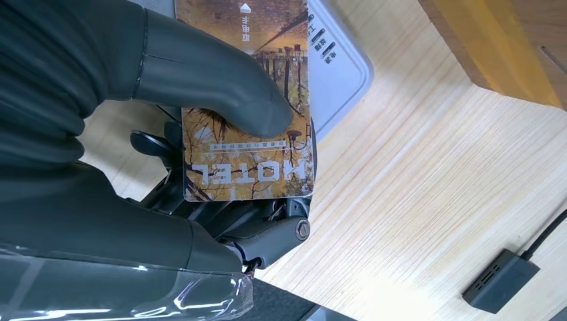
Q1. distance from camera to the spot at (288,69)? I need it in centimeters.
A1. Maybe 12.6 centimeters.

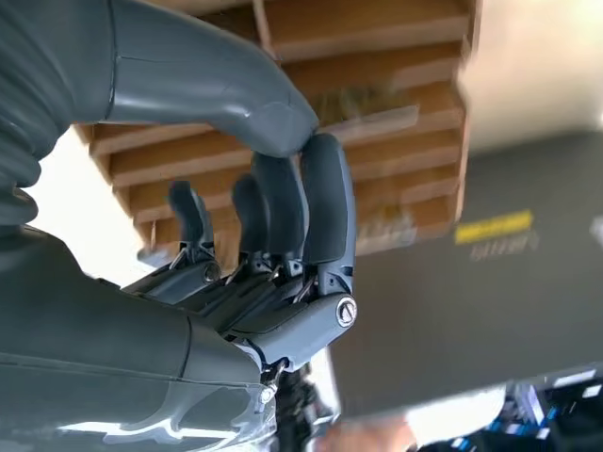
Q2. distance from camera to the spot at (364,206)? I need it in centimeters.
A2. Maybe 24.9 centimeters.

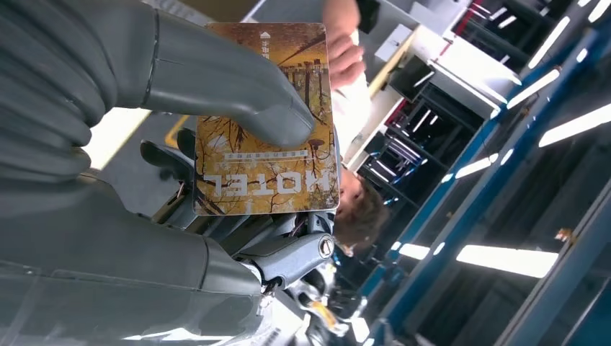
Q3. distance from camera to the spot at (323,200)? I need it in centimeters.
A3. Maybe 12.5 centimeters.

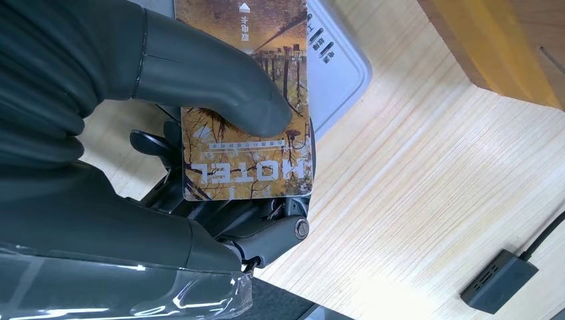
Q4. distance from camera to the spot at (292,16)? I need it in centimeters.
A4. Maybe 12.3 centimeters.

